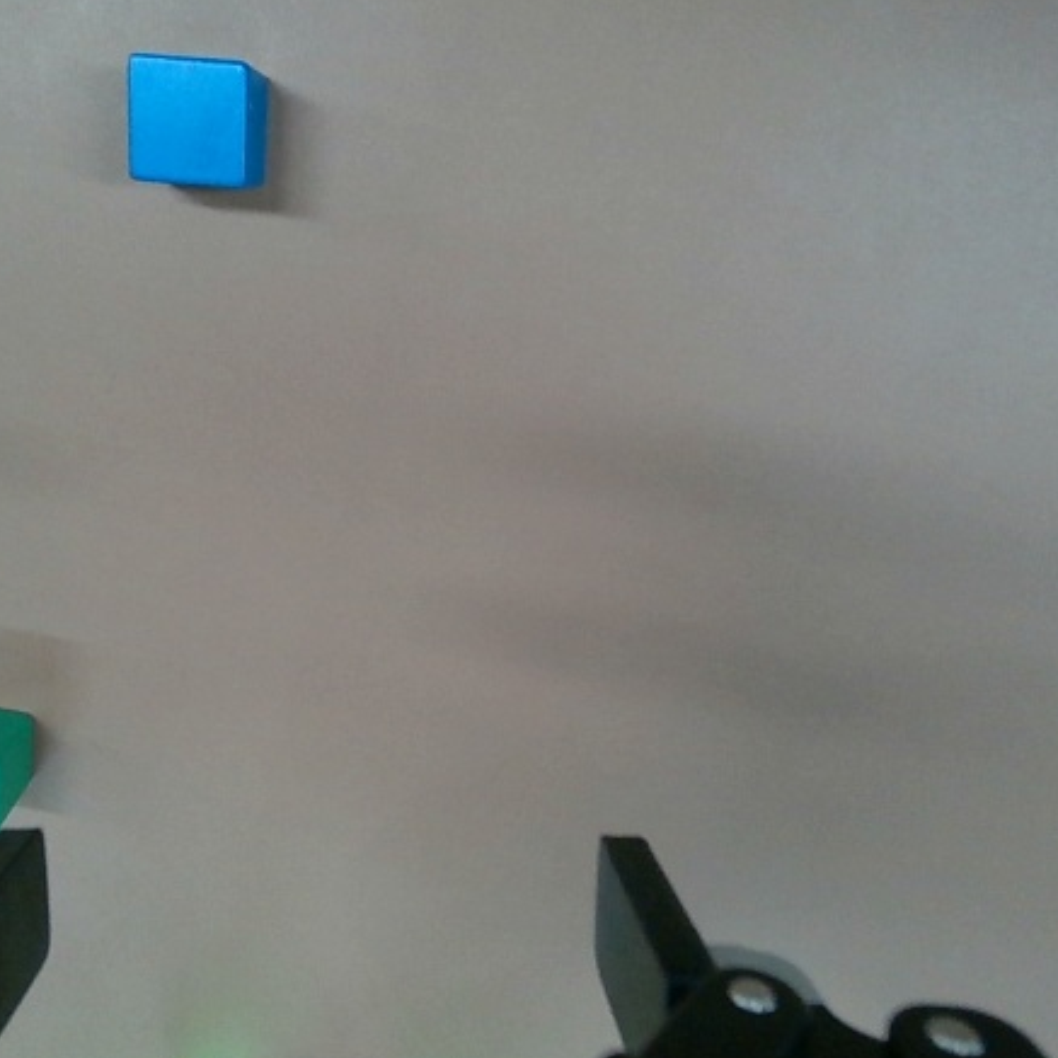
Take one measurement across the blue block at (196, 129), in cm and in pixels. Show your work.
Physical size ≈ 4.9 cm
Edge pixels: (194, 184), (199, 58)
Size in the image = √((199 - 194)² + (184 - 58)²) = 126 px
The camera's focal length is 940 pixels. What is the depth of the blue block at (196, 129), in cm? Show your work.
Depth = focal length · physical size / size in the image = 940 · 4.9 / 126 = 36.6 cm
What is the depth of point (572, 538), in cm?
49.2
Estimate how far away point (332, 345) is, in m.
0.461
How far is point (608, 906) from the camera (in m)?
0.142
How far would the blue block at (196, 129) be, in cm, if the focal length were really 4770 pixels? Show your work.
Depth = focal length · physical size / size in the image = 4770 · 4.9 / 126 = 185.5 cm
